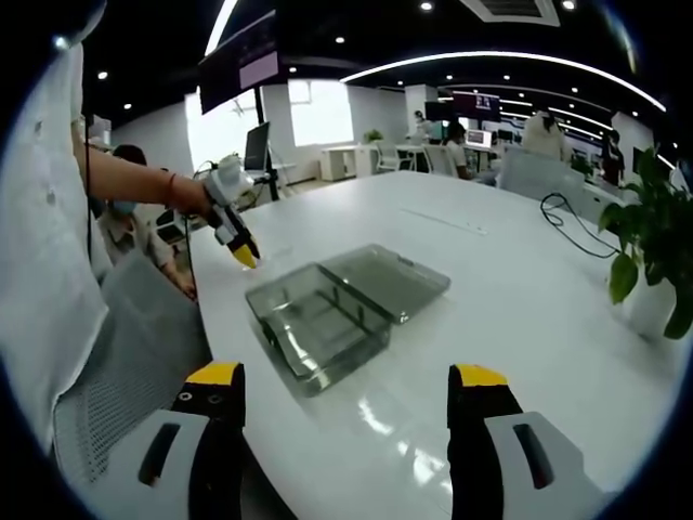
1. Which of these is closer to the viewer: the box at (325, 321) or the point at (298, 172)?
The box at (325, 321), it seems.
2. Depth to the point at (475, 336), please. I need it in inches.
Its depth is about 9.4 inches.
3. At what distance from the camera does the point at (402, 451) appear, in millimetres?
143 millimetres from the camera.
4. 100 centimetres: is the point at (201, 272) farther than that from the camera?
No.
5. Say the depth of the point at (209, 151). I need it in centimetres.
About 366.4 centimetres.
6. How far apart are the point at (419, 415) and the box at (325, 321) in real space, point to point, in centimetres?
It's about 16.7 centimetres.
